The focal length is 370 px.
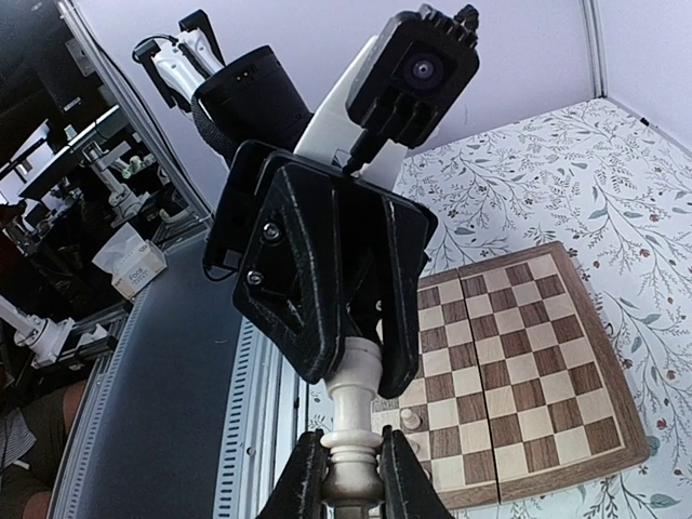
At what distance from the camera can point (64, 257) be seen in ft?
9.152

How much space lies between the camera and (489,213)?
0.544 metres

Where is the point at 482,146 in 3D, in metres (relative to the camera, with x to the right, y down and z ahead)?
(0.270, -0.221, 0.683)

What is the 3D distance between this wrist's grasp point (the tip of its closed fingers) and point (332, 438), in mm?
14

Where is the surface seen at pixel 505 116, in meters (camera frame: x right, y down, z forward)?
(0.363, -0.323, 0.754)

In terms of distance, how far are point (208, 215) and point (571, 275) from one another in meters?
0.814

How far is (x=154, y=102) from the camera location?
0.686 metres

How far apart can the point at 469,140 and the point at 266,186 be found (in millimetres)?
667

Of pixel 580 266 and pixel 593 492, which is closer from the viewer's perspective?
pixel 593 492

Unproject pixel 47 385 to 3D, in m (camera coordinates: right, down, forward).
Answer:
(-0.848, 0.363, 0.755)

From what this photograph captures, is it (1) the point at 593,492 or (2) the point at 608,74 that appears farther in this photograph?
(2) the point at 608,74

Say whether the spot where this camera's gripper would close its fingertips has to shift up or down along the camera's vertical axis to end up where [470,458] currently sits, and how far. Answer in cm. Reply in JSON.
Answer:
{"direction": "down", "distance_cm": 13.2}

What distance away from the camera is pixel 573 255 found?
42.2cm

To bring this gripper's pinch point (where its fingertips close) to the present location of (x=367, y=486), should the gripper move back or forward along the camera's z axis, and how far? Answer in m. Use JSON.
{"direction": "back", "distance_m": 0.028}

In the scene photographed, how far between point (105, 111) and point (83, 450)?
76.3 centimetres

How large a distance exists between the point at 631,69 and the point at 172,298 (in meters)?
1.096

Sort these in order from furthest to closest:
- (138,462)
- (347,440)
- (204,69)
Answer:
(138,462) > (204,69) > (347,440)

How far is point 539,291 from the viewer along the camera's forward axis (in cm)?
38.4

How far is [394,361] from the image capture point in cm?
11.2

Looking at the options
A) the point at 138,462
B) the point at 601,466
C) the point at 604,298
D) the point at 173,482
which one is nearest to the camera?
the point at 601,466

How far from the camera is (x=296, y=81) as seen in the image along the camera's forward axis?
690 millimetres

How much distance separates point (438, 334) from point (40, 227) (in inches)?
146.36

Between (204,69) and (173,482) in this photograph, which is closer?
(204,69)

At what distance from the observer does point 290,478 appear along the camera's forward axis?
6.8 cm

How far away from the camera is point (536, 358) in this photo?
33.0cm

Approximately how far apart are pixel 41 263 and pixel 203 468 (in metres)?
3.432

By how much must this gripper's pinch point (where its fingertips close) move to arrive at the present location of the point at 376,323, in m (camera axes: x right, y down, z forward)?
(0.011, -0.023, 0.064)
